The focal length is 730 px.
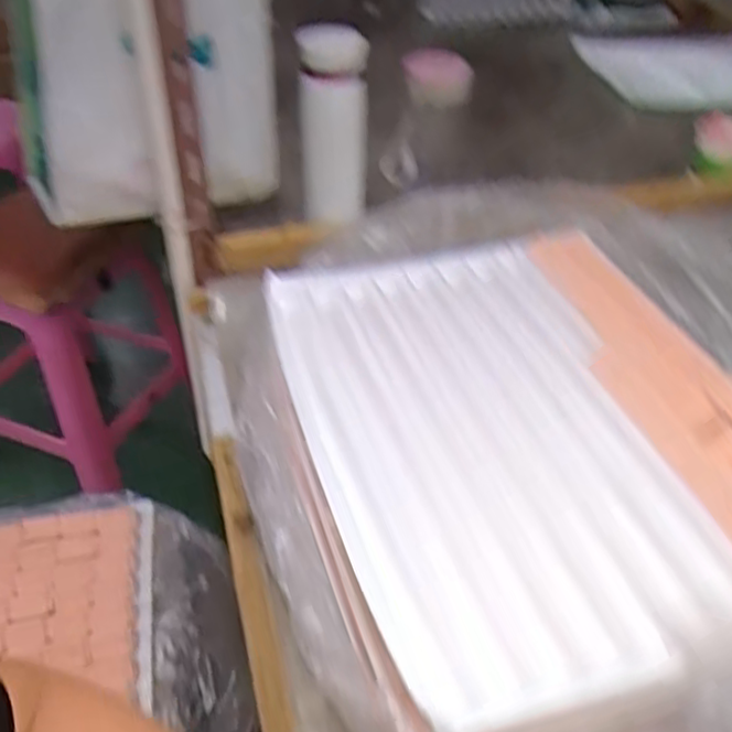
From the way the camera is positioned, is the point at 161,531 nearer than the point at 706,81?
Yes

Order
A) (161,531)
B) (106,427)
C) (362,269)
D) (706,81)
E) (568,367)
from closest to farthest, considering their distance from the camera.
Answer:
(362,269), (568,367), (161,531), (706,81), (106,427)

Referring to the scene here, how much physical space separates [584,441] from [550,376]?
3.31 inches

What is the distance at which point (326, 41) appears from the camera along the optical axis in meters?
0.754

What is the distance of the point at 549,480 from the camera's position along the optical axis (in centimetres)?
77.7

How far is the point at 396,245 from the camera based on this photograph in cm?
67.1

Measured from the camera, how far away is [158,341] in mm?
1715

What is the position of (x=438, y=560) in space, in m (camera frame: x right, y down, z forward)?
(0.077, 0.207, 0.781)

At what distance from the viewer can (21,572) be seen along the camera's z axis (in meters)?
0.753

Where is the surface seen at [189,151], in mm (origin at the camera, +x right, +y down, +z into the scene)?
(-170, -206, 704)

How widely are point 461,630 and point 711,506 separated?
0.309 metres

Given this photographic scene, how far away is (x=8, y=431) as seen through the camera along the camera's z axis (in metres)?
1.471

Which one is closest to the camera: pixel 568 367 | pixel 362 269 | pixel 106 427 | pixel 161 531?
pixel 362 269

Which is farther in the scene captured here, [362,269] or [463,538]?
[463,538]

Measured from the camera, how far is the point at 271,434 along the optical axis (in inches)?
24.44

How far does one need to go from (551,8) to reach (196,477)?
4.316 feet

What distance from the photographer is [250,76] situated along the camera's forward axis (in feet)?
2.532

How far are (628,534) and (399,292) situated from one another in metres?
0.376

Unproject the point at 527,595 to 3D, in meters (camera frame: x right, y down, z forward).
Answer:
(0.175, 0.249, 0.794)

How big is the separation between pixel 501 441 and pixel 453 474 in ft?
0.196

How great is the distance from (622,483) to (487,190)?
1.117ft

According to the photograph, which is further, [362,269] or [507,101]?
[507,101]

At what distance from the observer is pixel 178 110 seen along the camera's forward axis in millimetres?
765
